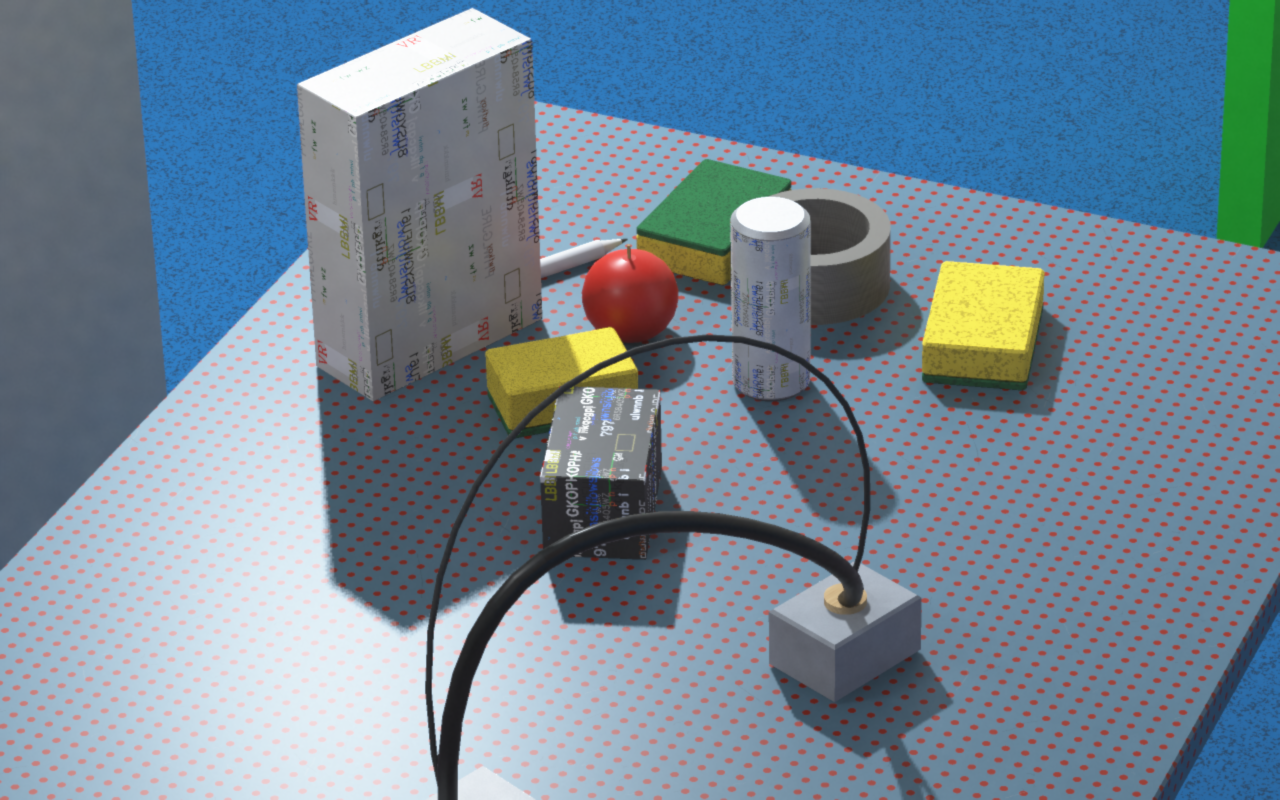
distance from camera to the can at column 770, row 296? 311 centimeters
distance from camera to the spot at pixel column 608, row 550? 301 centimeters
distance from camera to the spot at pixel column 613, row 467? 299 centimeters
